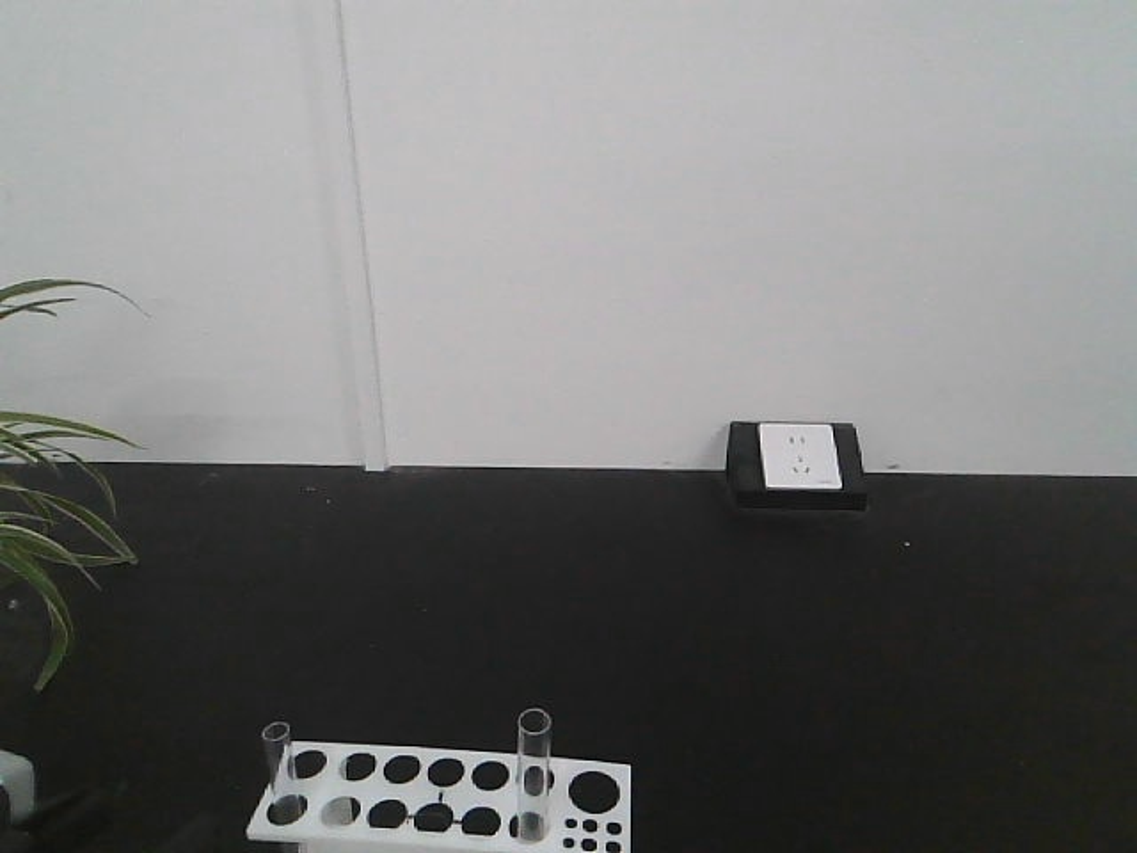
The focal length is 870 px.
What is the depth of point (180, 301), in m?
1.021
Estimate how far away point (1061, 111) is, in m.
0.896
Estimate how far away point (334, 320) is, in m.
1.016
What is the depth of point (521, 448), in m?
1.082
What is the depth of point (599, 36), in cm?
88.4
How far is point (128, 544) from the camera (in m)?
0.922
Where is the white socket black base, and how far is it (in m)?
(811, 466), 0.997 m
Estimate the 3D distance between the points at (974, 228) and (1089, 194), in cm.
11.6
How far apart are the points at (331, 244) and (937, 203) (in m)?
0.667
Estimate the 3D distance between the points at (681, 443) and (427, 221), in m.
0.398
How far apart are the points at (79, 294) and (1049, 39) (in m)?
1.077
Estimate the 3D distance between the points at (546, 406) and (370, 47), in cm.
43.5
